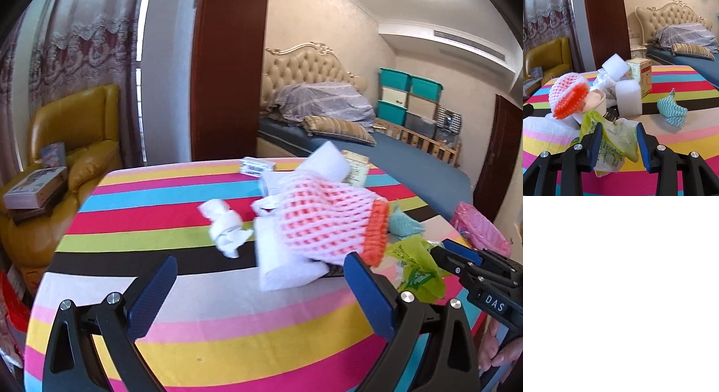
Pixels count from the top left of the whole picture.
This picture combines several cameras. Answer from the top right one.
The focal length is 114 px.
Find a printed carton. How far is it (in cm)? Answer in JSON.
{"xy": [641, 77], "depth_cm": 27.3}
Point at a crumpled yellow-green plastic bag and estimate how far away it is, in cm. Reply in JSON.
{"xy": [616, 142], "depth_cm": 11.4}
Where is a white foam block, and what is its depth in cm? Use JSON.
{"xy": [628, 99], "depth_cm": 22.8}
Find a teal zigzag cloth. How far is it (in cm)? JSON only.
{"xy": [671, 109], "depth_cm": 20.7}
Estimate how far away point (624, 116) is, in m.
0.251
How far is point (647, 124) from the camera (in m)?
0.226
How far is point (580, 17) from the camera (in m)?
1.171
